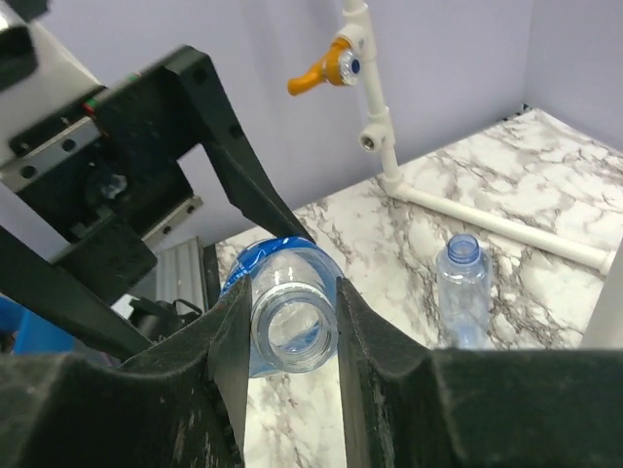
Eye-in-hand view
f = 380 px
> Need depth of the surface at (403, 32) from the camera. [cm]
63.6 centimeters
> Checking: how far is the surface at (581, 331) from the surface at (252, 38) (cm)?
60.1 centimeters
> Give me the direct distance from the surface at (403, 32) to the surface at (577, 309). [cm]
49.8 centimeters
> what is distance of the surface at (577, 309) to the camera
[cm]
47.6 centimeters
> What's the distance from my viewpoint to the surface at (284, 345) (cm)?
13.8 centimeters
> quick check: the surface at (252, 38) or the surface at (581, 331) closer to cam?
the surface at (581, 331)
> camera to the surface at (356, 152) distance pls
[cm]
76.1 centimeters
